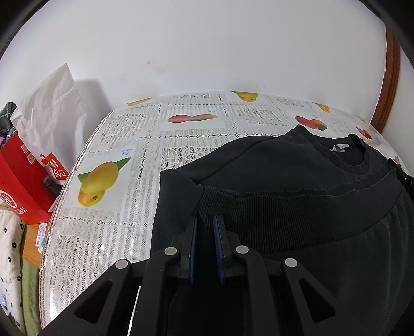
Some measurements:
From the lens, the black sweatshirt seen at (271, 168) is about 6 inches away.
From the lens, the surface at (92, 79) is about 10 inches away.
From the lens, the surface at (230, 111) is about 10 inches away.
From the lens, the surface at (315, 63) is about 10 inches away.
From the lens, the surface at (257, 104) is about 12 inches away.
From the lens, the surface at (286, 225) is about 4 inches away.
